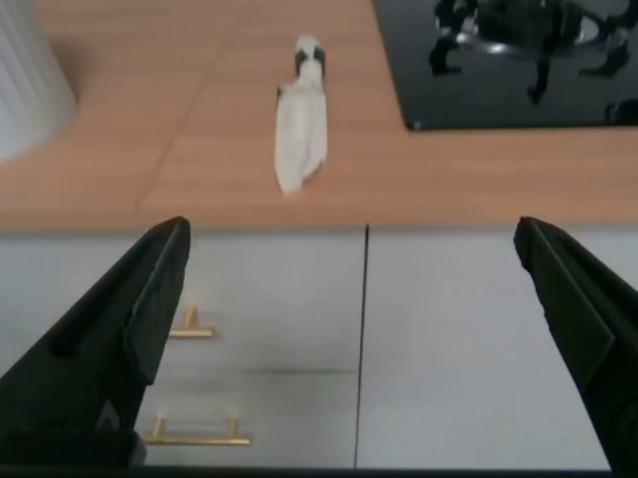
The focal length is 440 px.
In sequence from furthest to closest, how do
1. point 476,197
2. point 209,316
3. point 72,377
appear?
point 209,316 → point 476,197 → point 72,377

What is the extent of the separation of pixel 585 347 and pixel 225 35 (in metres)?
0.520

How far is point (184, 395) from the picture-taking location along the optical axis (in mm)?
559

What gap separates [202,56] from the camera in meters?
0.462

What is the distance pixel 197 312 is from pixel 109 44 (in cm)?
32.1

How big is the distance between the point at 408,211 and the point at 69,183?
0.241 meters

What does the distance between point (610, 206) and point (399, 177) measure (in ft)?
0.481

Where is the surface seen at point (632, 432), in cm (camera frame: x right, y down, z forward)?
(5.6, 3.5, 7.7)

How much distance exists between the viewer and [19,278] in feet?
1.270

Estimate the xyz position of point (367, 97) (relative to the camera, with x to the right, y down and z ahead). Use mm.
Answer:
(44, -128, 394)

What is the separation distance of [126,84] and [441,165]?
303mm

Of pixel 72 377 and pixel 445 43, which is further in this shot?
pixel 445 43

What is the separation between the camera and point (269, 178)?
1.019ft

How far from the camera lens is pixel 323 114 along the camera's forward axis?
0.347m

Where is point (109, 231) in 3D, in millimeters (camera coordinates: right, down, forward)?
(-163, -6, 343)

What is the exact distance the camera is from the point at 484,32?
0.501 meters

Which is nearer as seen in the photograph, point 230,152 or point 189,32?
point 230,152

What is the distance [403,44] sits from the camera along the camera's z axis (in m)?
0.476

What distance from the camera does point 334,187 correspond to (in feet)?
1.021

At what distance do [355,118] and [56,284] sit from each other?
0.998ft

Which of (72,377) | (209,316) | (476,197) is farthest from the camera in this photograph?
(209,316)

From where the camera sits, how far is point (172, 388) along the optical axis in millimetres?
548

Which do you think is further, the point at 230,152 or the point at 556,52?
the point at 556,52
